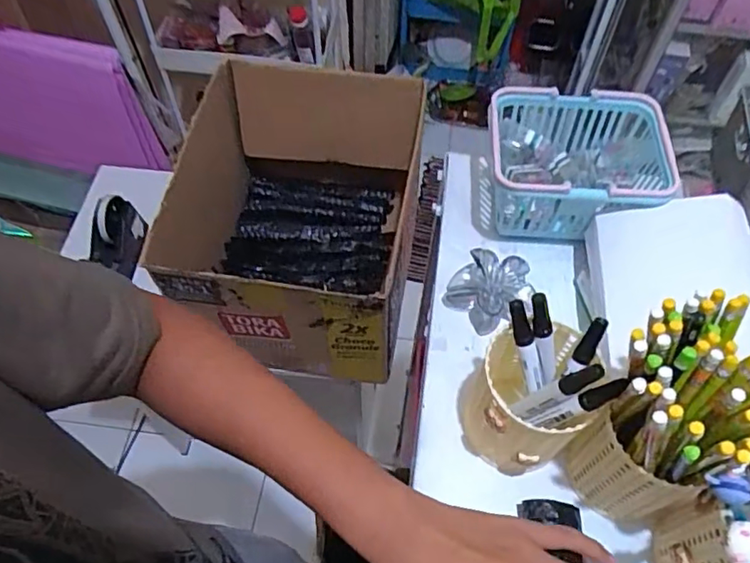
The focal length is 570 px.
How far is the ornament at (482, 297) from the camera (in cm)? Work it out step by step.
Endpoints: (526, 261), (471, 324)
Physical size ~ 7.6 cm
Size in pixels = sqrt((526 - 471)**2 + (324 - 261)**2) = 84 px
Depth = focal length * physical size / size in pixels = 570 * 7.6 / 84 = 51.6 cm
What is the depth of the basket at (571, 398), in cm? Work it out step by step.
Endpoints: (597, 317), (508, 474)
Physical size ~ 13.3 cm
Size in pixels = sqrt((597 - 508)**2 + (474 - 317)**2) = 180 px
Depth = focal length * physical size / size in pixels = 570 * 13.3 / 180 = 42.1 cm
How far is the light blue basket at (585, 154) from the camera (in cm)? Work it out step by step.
Endpoints: (491, 167), (678, 167)
Physical size ~ 17.7 cm
Size in pixels = 678 - 491 = 187 px
Depth = focal length * physical size / size in pixels = 570 * 17.7 / 187 = 54.0 cm
